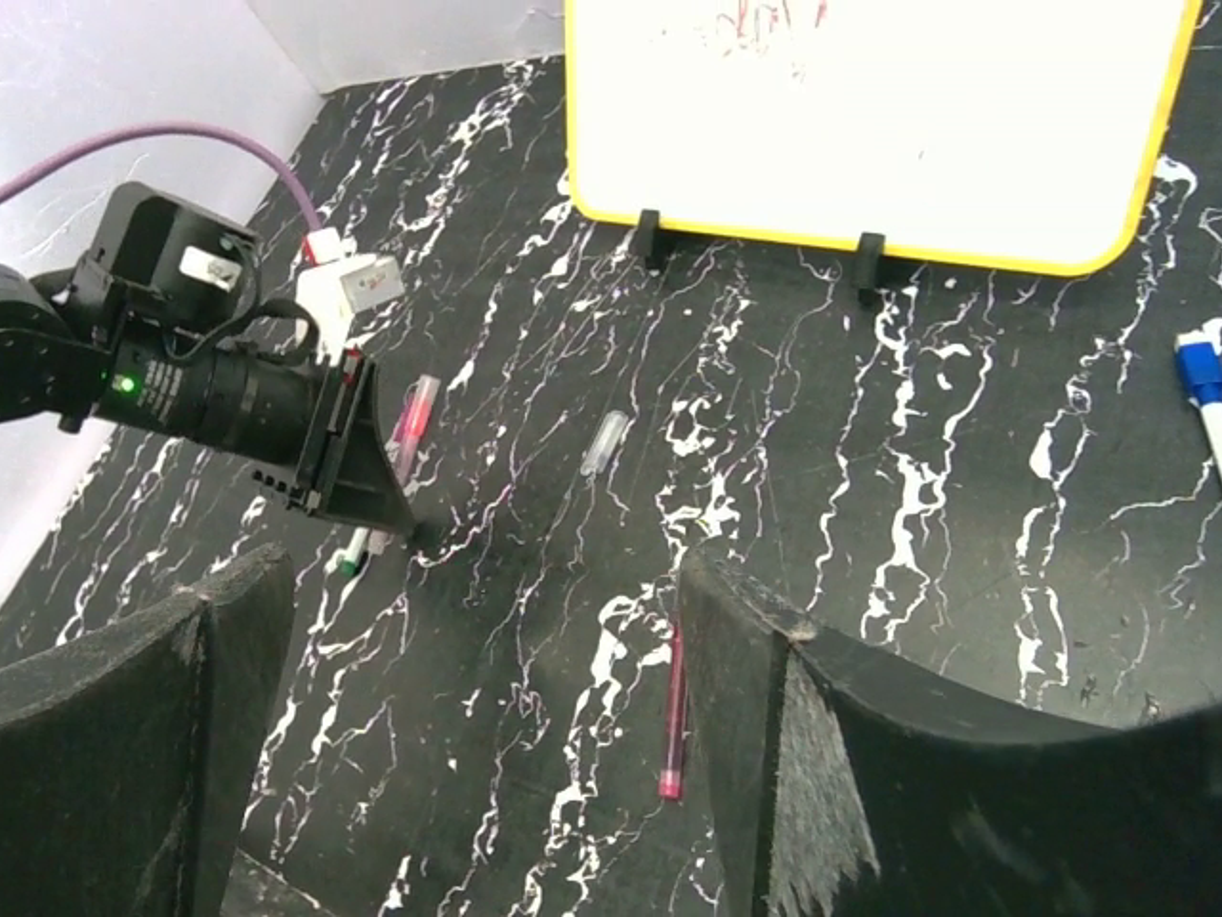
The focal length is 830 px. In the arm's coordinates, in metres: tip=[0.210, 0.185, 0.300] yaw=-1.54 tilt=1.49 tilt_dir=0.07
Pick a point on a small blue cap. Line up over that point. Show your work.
Small blue cap: pixel (1194, 354)
Where the gripper would land: (805, 839)
Offset right in the image ≈ 0.219 m
Offset up in the image ≈ 0.183 m
Image right, in the arm's axes = (cos(yaw), sin(yaw)) = (cos(-1.54), sin(-1.54)) = (0.031, -1.000)
Image up, in the arm's axes = (-sin(yaw), cos(yaw)) = (1.000, 0.031)
Move = offset right × image right + offset up × image up = 0.219 × (0.031, -1.000) + 0.183 × (1.000, 0.031) = (0.190, -0.213) m
Goal = tip + move = (0.210, 0.185) + (0.190, -0.213) = (0.400, -0.028) m
Distance to move = √(0.190² + (-0.213)²) = 0.285 m
Lined up to begin with (within 0.02 m)? 0.285 ≥ 0.02, so no
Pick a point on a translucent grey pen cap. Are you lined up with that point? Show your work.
Translucent grey pen cap: pixel (615, 421)
Where the gripper would land: (805, 839)
Offset right in the image ≈ -0.064 m
Offset up in the image ≈ 0.248 m
Image right, in the arm's axes = (cos(yaw), sin(yaw)) = (cos(-1.54), sin(-1.54)) = (0.031, -1.000)
Image up, in the arm's axes = (-sin(yaw), cos(yaw)) = (1.000, 0.031)
Move = offset right × image right + offset up × image up = -0.064 × (0.031, -1.000) + 0.248 × (1.000, 0.031) = (0.246, 0.072) m
Goal = tip + move = (0.210, 0.185) + (0.246, 0.072) = (0.456, 0.257) m
Distance to move = √(0.246² + 0.072²) = 0.256 m
Lined up (within 0.02 m)? 0.256 ≥ 0.02, so no
